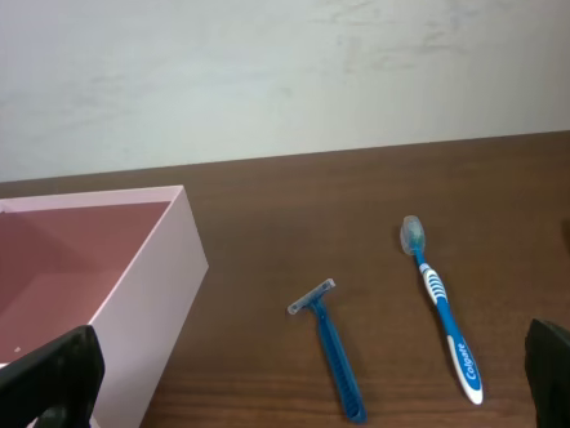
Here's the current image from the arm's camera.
(1) How far are the tips of the gripper jaws from the blue razor at pixel (310, 301)? A rough figure will do. Say it as you would aloud.
Solution: twenty-six centimetres
(2) Lateral offset direction of the toothbrush at pixel (413, 239) relative to the TCP: left or right?
Solution: right
(3) find the forward offset of the toothbrush at pixel (413, 239) from the fingertips along the approach axis
A rough figure will do. Say it as you would aloud.
Solution: twenty-six centimetres
